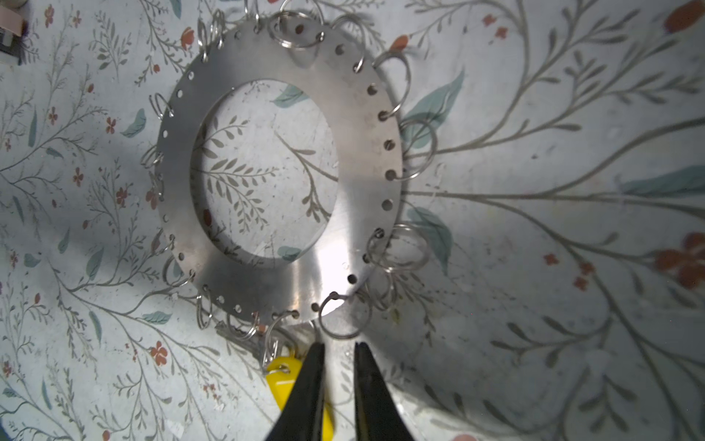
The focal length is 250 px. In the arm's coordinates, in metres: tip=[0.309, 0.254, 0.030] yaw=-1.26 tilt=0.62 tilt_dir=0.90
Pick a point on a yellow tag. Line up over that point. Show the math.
Yellow tag: at (280, 376)
Going straight down, the gripper lands at: (352, 334)
Error right in the image ≈ -0.031 m
Error up in the image ≈ -0.017 m
Image right, in the arm's axes = (cos(yaw), sin(yaw)) = (cos(-1.26), sin(-1.26)) = (0.306, -0.952)
Image up, in the arm's axes = (-sin(yaw), cos(yaw)) = (0.952, 0.306)
Move = error right × image right + error up × image up = -0.031 × (0.306, -0.952) + (-0.017) × (0.952, 0.306) = (-0.026, 0.024) m
Goal = tip + move = (0.309, 0.254) + (-0.026, 0.024) = (0.283, 0.278) m
Distance to move = √((-0.026)² + 0.024²) = 0.035 m
Lined up already (within 0.02 m)? 0.035 ≥ 0.02, so no
